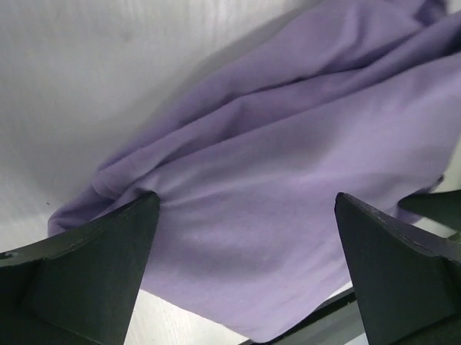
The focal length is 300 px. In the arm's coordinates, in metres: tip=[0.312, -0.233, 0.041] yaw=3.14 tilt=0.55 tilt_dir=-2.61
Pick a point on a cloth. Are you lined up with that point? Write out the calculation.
Cloth: pixel (254, 191)
Spot straight below the gripper: (231, 188)
Error right in the picture: about 0.016 m
Error up in the picture: about -0.011 m
Picture right, in the arm's axes = (cos(yaw), sin(yaw)) = (cos(3.14), sin(3.14)) = (-1.000, 0.002)
Picture up, in the arm's axes = (-sin(yaw), cos(yaw)) = (-0.002, -1.000)
Move = error right * picture right + error up * picture up = 0.016 * (-1.000, 0.002) + (-0.011) * (-0.002, -1.000) = (-0.016, 0.011) m
New position = tip + move = (0.312, -0.233) + (-0.016, 0.011) = (0.296, -0.222) m
Distance to move = sqrt((-0.016)^2 + 0.011^2) = 0.019 m
Lined up (within 0.02 m)? 0.019 < 0.02, so yes
